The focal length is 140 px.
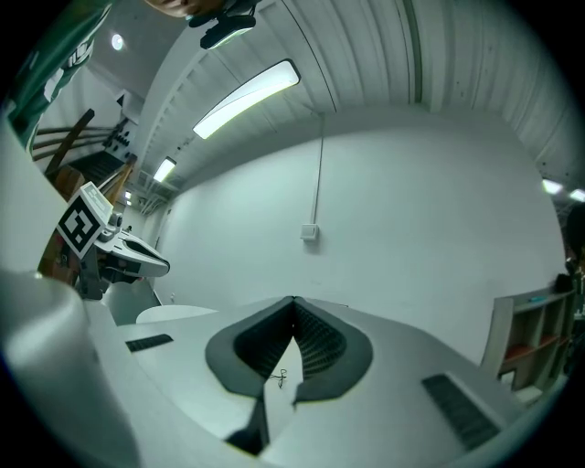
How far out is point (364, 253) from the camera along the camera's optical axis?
598 millimetres

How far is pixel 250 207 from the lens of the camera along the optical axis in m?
1.093

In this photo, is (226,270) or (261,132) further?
(261,132)

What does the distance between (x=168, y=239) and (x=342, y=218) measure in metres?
2.897

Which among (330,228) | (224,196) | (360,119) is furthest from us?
(224,196)

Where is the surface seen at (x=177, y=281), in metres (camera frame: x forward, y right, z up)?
(1.384, -1.462, -0.619)

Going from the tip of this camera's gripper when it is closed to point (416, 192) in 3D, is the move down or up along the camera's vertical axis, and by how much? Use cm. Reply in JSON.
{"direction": "up", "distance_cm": 25.6}

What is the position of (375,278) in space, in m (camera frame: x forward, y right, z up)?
(0.541, 0.361, -0.205)

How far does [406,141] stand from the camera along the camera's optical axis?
64.4cm

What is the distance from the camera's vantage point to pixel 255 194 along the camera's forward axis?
112.6cm

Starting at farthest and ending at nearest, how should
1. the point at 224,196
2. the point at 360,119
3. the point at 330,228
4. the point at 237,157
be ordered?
1. the point at 237,157
2. the point at 224,196
3. the point at 360,119
4. the point at 330,228

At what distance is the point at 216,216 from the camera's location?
1.336m

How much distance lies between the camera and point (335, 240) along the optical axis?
68.3cm

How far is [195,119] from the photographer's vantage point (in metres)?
1.219

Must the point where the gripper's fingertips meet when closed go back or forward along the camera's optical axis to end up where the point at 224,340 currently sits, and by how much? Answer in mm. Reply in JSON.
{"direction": "back", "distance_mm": 54}

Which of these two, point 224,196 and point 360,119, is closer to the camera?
point 360,119

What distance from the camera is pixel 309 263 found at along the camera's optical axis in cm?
71.1

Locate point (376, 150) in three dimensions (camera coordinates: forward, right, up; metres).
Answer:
(0.731, 0.531, 0.526)

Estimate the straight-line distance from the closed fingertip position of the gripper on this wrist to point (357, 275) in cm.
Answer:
58.0

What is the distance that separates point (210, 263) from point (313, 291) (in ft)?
3.187

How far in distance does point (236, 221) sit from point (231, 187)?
0.487m

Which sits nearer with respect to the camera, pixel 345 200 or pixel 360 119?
pixel 345 200

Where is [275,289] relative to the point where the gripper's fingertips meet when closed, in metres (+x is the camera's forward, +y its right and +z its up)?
(0.644, -0.095, -0.274)

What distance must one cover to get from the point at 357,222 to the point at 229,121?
177.1 centimetres

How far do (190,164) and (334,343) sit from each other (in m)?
3.138

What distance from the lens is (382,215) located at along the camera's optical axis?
1.999 feet

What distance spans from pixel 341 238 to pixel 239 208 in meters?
0.912
